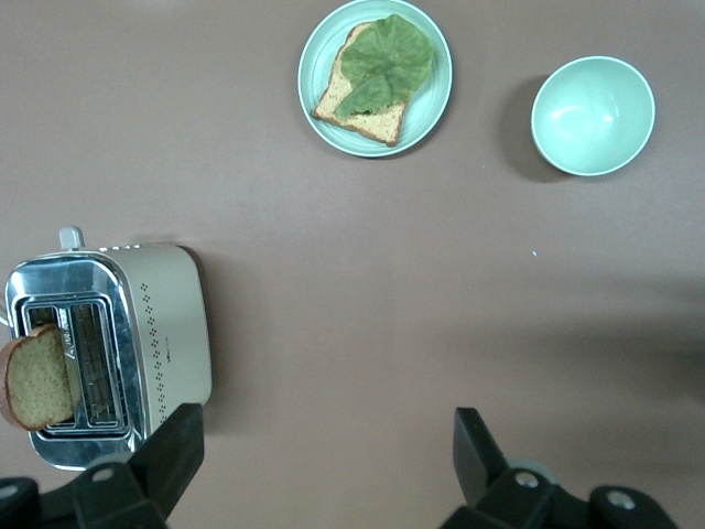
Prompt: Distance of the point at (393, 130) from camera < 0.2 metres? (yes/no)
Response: No.

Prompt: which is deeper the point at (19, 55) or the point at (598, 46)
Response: The point at (19, 55).

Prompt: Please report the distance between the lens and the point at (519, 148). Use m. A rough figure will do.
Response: 0.56 metres.

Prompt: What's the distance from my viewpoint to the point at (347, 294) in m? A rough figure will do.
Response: 0.61 metres.

